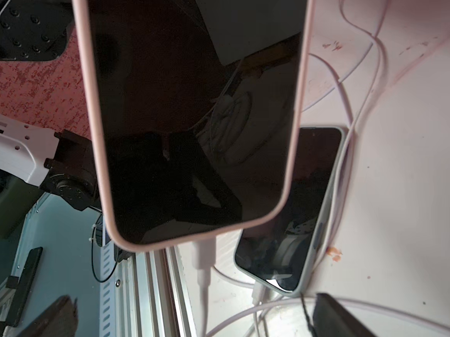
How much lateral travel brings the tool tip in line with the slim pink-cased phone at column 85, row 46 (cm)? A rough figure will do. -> Best guess: 3 centimeters to the left.
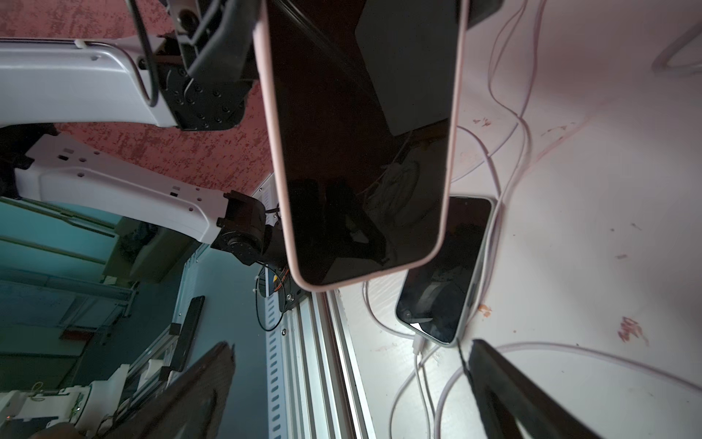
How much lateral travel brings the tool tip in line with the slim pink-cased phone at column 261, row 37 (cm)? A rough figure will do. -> Best guess: 3 centimeters to the left.
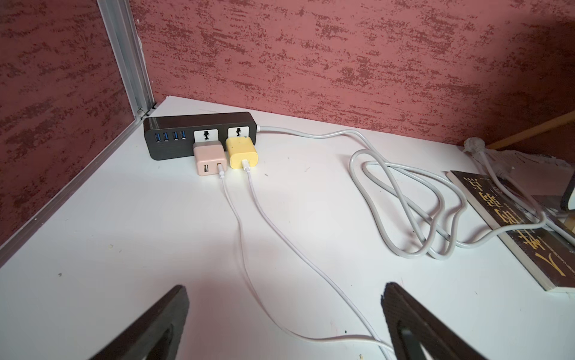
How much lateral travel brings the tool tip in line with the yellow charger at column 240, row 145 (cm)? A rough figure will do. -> Best guess: 7 centimeters to the left.
